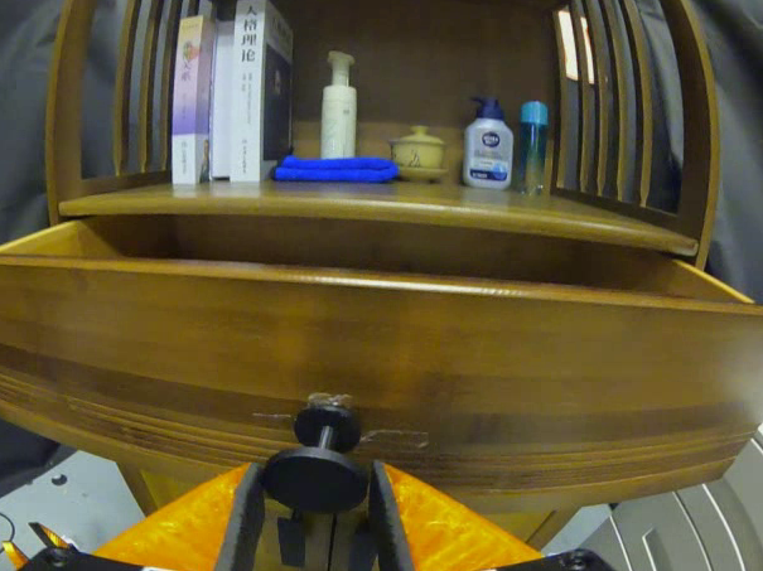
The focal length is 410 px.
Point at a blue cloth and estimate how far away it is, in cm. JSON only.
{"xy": [361, 169], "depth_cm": 42.9}
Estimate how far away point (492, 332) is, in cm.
14.8
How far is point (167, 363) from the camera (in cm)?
17.5
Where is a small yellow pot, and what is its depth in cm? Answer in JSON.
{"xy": [416, 150], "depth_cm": 46.8}
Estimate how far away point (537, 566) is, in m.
0.062
